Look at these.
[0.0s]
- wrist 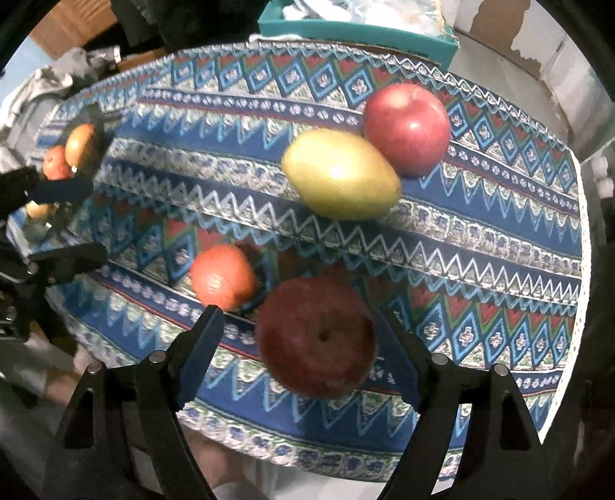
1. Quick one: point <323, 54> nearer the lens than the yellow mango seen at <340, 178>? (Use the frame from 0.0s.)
No
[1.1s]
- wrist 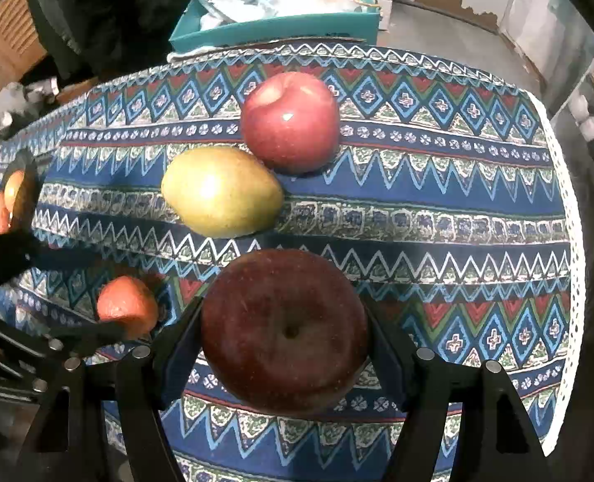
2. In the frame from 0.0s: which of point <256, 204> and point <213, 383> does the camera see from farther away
Point <256, 204> is further.
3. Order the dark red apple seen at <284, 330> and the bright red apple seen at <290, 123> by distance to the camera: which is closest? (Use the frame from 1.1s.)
The dark red apple, by the look of it.
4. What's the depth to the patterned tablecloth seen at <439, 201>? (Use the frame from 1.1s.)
6.9 inches or so.
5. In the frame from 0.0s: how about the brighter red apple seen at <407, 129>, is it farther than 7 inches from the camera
No
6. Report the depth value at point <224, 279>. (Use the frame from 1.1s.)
The camera is 3.7 inches from point <224, 279>.
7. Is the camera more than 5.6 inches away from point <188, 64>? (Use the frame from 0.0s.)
Yes
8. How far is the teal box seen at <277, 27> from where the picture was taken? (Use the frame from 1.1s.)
Depth: 11.5 inches.
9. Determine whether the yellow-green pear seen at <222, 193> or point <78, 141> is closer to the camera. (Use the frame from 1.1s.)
That's the yellow-green pear seen at <222, 193>.
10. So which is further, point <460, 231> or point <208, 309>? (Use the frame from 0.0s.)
Point <460, 231> is deeper.
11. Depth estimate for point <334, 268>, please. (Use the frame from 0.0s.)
About 7.0 inches.
